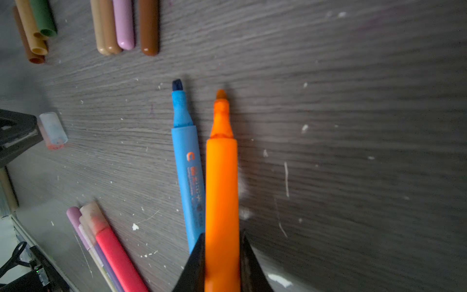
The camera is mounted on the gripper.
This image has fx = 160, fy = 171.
Operator: quick check: the uncapped blue pen at 188,164 left or right of the tool tip
Robot: Relative to my fingers, the uncapped blue pen at 188,164 is on my left.
Operator: offset fingertips→the uncapped orange pen at 221,164, gripper frame, all three axes
Robot: Measured from the fingertips in the gripper frame, the uncapped orange pen at 221,164 lies 0.0 centimeters to the right, 4.8 centimeters up and 0.1 centimeters forward.
Operator: Along the gripper's axis, how far is the uncapped blue pen at 188,164 ahead of the jaws?
Robot: Only counting the approach direction, the uncapped blue pen at 188,164 is forward of the fingertip plane by 2.0 centimeters.
